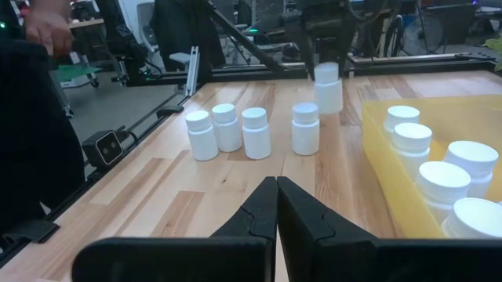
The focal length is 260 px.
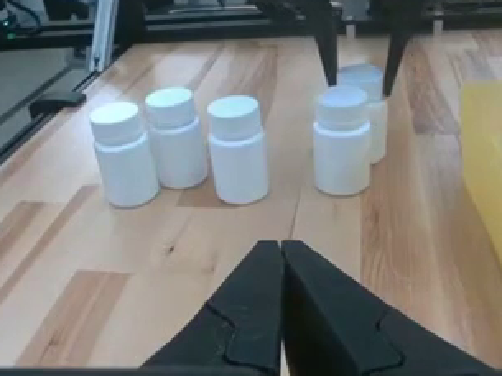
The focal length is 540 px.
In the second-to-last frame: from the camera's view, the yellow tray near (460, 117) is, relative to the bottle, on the right.
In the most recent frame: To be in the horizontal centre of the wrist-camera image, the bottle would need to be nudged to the right.
